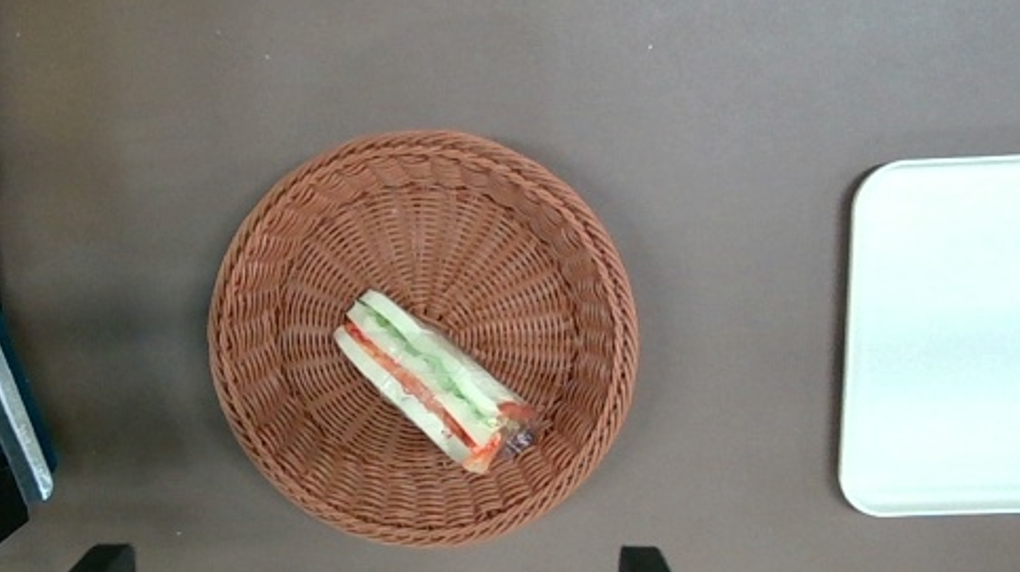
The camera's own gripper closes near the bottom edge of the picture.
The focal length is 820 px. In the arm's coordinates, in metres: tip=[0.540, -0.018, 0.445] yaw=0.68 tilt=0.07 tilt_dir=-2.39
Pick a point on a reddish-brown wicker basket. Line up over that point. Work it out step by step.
Reddish-brown wicker basket: pixel (446, 222)
Where the gripper would land: (464, 266)
Offset right in the image ≈ -0.012 m
Offset up in the image ≈ 0.031 m
Image right, in the arm's axes = (cos(yaw), sin(yaw)) = (cos(0.68), sin(0.68)) = (0.778, 0.629)
Image up, in the arm's axes = (-sin(yaw), cos(yaw)) = (-0.629, 0.778)
Move = offset right · image right + offset up · image up = -0.012 · (0.778, 0.629) + 0.031 · (-0.629, 0.778) = (-0.029, 0.017) m
Goal = tip + move = (0.540, -0.018) + (-0.029, 0.017) = (0.511, -0.001) m
Length of the move = √((-0.029)² + 0.017²) = 0.034 m
Lined up to begin with (within 0.02 m)? 0.034 ≥ 0.02, so no
